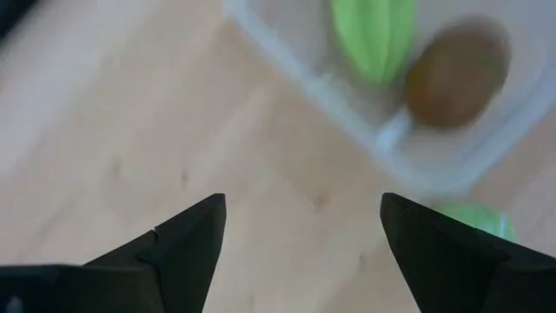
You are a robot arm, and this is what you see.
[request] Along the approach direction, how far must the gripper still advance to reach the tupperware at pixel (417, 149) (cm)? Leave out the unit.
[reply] 9.0
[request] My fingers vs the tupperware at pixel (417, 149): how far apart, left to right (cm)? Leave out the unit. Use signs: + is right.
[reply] 8.5
